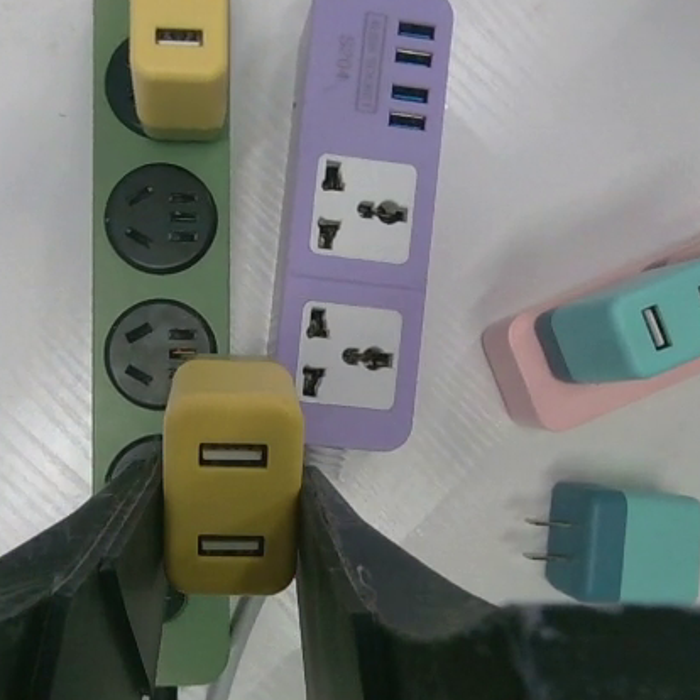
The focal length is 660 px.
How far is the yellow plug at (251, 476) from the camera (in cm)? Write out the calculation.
Physical size ≈ 2.5 cm
Endpoints: (164, 476), (301, 476)
Apparent size = 301 - 164 = 137 px
Depth = focal length · physical size / apparent size = 660 · 2.5 / 137 = 12.0 cm
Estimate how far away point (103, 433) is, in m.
0.218
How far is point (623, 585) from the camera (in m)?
0.232
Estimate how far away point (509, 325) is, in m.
0.229
